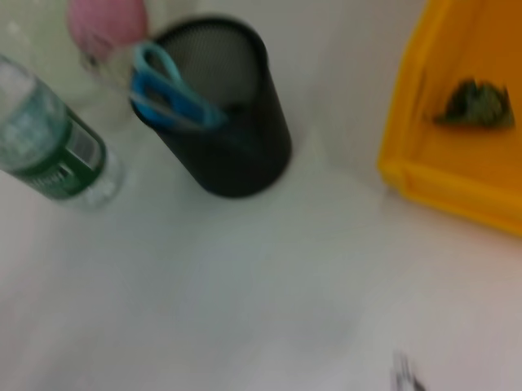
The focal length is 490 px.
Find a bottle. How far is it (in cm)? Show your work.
Location: (51, 151)
Edge pixels: (11, 173), (71, 111)
Apparent size = sqrt((71 - 11)^2 + (173 - 111)^2) = 86 px
Actual size ≈ 5.5 cm
Depth = focal length * actual size / apparent size = 490 * 5.5 / 86 = 31.3 cm
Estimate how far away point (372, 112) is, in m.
0.363
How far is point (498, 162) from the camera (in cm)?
32.5
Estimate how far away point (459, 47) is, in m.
0.354
